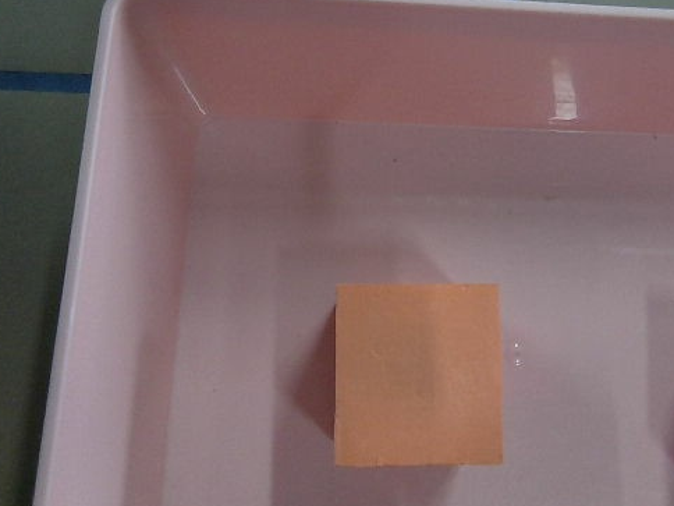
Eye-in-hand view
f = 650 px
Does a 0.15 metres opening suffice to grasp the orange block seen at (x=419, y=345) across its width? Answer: yes
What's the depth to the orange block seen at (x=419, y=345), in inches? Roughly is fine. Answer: 9 inches
